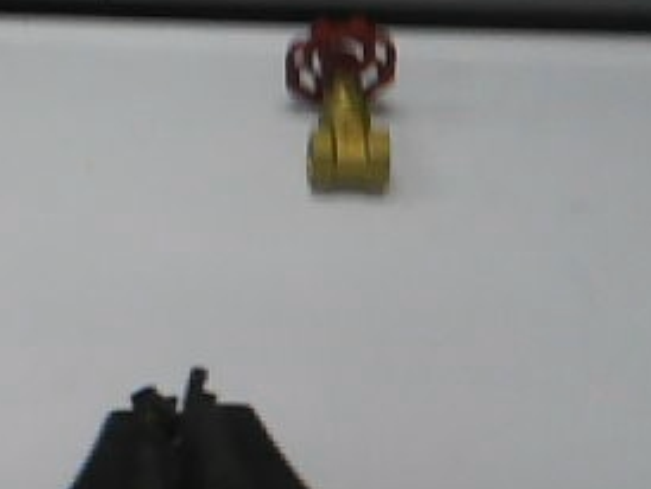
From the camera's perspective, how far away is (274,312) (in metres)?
0.457

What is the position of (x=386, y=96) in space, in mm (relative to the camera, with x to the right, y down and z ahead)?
(29, -72, 575)

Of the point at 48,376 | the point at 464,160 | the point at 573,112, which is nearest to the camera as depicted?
the point at 48,376

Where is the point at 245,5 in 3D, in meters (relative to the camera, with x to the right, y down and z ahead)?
(-0.041, -0.125, 0.607)

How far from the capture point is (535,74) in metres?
0.598

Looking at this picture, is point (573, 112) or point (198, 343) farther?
point (573, 112)

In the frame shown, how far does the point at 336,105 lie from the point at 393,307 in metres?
0.106

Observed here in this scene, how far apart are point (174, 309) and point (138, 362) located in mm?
30

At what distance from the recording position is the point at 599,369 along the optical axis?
0.454 m

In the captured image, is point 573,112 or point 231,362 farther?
point 573,112

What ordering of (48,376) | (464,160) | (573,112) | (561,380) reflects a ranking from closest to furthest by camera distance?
(48,376) < (561,380) < (464,160) < (573,112)

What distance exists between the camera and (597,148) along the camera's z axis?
0.559 meters

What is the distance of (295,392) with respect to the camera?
42.7cm

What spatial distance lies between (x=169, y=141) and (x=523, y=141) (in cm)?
16.4

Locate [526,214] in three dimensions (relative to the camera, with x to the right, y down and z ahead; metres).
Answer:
(0.085, -0.013, 0.518)

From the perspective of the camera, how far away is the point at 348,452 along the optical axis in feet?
1.347

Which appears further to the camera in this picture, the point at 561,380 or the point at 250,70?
the point at 250,70

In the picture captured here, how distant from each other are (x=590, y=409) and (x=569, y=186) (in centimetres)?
13.0

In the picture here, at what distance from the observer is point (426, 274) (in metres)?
0.483

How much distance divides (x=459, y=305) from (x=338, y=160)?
83mm

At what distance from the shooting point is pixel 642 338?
1.537 ft

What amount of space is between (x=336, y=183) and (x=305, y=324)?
87 millimetres

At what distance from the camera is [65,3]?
59.6 cm
